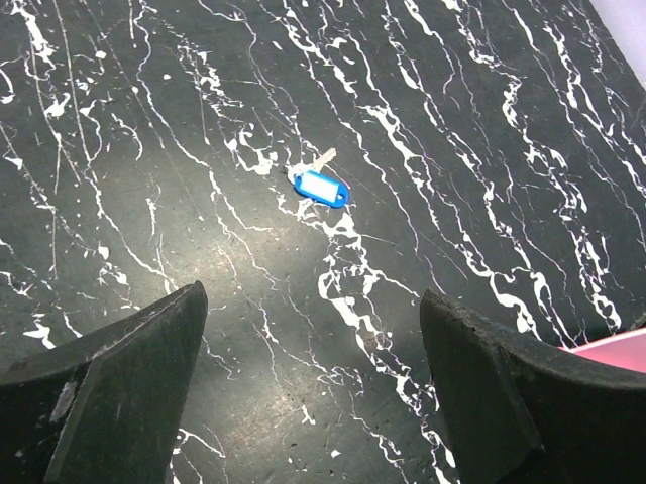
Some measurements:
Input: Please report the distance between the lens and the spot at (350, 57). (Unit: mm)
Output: Close to 373 mm.
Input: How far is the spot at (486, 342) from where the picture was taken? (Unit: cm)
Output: The spot at (486, 342) sits about 9.0 cm away.
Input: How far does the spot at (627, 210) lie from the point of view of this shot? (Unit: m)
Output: About 0.454 m from the camera.
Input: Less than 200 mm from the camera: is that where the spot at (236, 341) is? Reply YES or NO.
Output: NO
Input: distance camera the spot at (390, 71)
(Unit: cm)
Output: 38.5 cm or so.
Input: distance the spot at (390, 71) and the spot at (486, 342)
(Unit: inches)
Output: The distance is about 13.9 in.
